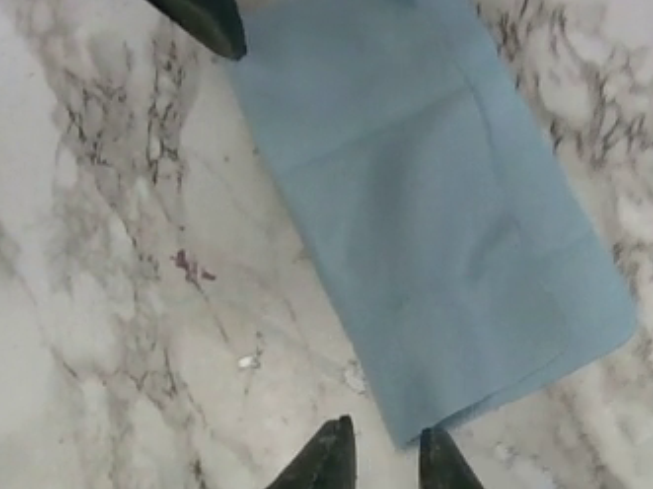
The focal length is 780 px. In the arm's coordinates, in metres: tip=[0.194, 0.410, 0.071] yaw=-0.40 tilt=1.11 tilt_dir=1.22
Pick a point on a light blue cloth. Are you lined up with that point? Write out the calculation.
Light blue cloth: pixel (474, 284)
Where the gripper would land if lowered vertically: (417, 468)
Gap right in the image ≈ 0.016 m
Gap up in the image ≈ 0.049 m
Image right, in the arm's axes = (cos(yaw), sin(yaw)) = (cos(-0.40), sin(-0.40)) = (0.921, -0.389)
Image up, in the arm's axes = (-sin(yaw), cos(yaw)) = (0.389, 0.921)
Move = gap right × image right + gap up × image up = 0.016 × (0.921, -0.389) + 0.049 × (0.389, 0.921) = (0.034, 0.039) m
New position = tip + move = (0.194, 0.410) + (0.034, 0.039) = (0.228, 0.449) m
Distance to move = √(0.034² + 0.039²) = 0.052 m
Lined up (within 0.02 m)? 0.052 ≥ 0.02, so no
